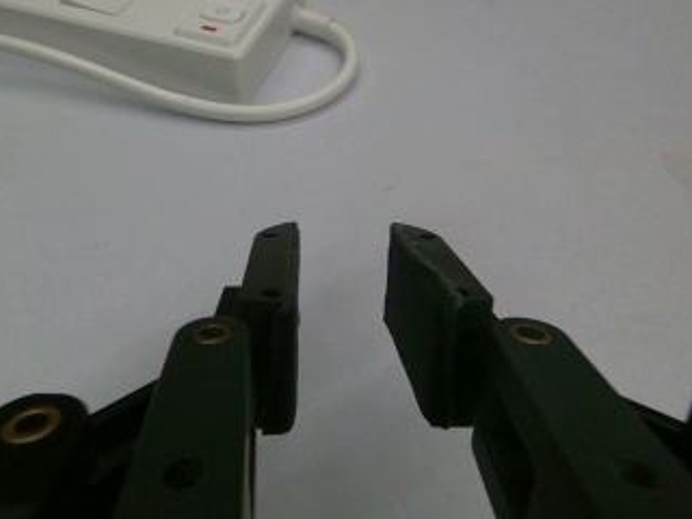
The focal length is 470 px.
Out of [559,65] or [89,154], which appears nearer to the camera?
[89,154]

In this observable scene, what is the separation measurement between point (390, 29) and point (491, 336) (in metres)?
0.218

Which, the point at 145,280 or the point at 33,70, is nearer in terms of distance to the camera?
the point at 145,280

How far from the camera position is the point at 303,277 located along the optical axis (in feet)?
0.519

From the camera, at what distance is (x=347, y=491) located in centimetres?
12.3

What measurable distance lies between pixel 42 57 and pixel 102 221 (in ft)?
0.288

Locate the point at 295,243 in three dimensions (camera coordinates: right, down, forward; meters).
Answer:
(-0.011, -0.003, 0.101)

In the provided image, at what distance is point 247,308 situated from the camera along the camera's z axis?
0.256 ft

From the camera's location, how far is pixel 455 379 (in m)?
0.082

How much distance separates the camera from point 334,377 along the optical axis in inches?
5.50

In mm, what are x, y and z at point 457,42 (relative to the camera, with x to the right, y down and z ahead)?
(57, -113, 247)

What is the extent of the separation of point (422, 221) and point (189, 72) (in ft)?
0.386

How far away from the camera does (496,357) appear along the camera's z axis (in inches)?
2.90

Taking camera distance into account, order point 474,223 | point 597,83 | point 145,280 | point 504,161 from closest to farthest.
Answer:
point 145,280
point 474,223
point 504,161
point 597,83

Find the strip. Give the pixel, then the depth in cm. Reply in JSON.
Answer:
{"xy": [122, 27], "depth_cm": 19.1}

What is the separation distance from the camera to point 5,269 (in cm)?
14.8

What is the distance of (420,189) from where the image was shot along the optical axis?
7.32 inches

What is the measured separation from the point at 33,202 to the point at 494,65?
0.215 m
